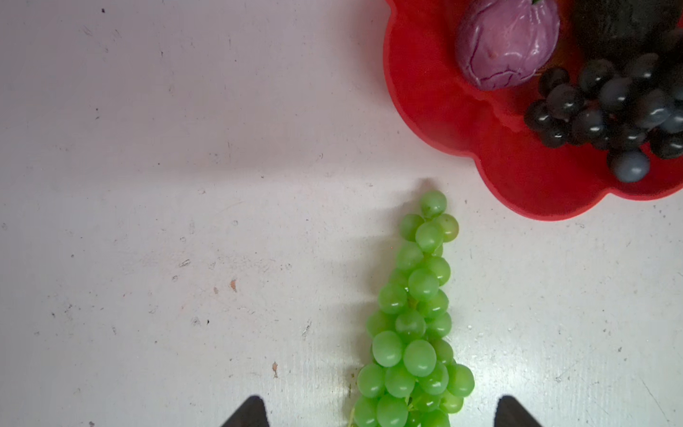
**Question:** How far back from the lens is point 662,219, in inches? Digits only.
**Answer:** 9

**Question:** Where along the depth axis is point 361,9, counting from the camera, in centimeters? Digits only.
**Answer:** 23

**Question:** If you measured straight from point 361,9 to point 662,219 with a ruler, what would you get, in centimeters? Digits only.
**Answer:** 27

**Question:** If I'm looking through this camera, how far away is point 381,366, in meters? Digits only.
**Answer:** 0.19

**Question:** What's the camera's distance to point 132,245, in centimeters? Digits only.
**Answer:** 23

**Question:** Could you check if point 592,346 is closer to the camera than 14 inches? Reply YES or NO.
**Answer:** YES

